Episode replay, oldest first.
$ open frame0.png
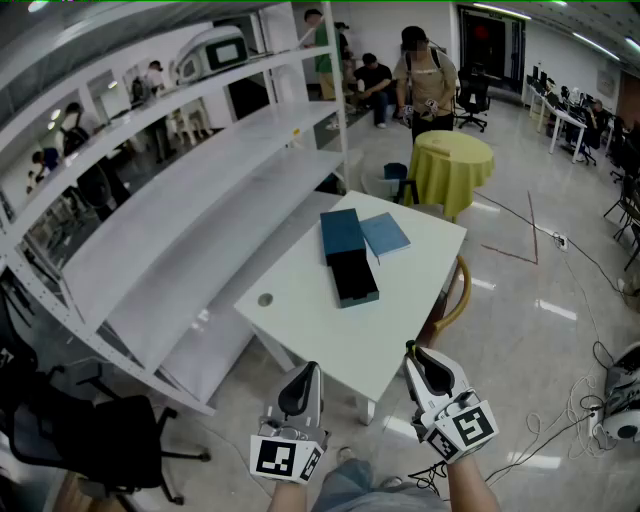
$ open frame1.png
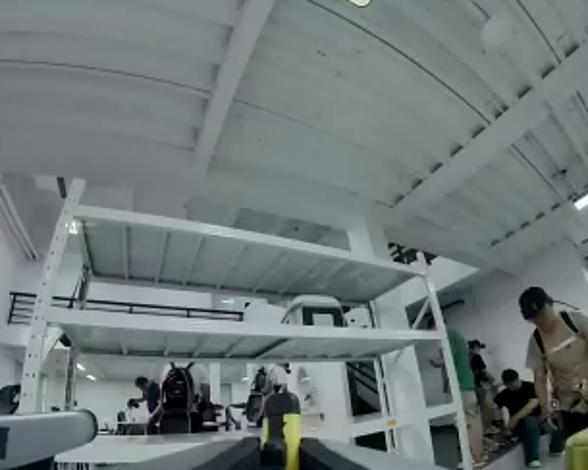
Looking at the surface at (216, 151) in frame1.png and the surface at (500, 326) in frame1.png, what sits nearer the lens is the surface at (216, 151) in frame1.png.
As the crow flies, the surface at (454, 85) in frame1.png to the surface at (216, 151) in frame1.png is 1.7 m.
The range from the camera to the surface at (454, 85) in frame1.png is 1.8 m.
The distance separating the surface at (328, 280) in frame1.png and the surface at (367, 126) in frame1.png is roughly 1.1 m.
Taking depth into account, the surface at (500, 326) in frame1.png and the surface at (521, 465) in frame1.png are 2.1 m apart.
